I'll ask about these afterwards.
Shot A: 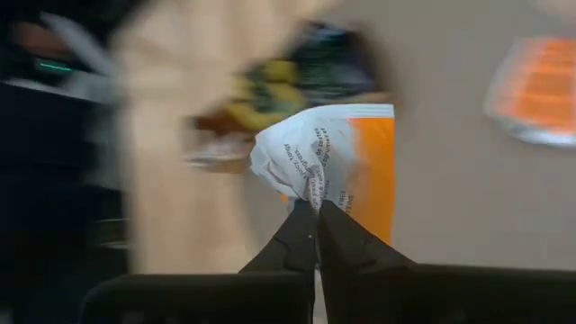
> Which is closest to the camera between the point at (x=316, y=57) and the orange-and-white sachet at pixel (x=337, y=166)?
the orange-and-white sachet at pixel (x=337, y=166)
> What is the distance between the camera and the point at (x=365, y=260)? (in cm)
6.3 cm
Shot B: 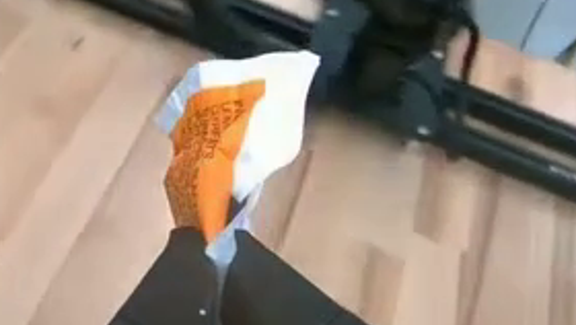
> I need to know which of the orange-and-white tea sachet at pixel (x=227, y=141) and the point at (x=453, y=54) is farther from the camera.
the point at (x=453, y=54)
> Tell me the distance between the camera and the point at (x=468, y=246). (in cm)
57.4 cm
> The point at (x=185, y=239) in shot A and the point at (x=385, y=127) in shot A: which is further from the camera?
the point at (x=185, y=239) in shot A
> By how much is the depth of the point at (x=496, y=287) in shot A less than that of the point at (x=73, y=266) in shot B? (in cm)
41.3 cm
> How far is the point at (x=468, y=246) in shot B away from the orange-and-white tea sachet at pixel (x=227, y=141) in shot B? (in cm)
48.5 cm
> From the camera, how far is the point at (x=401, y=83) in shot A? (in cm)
29.0 cm
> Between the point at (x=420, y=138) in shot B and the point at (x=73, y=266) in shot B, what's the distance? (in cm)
31.9 cm
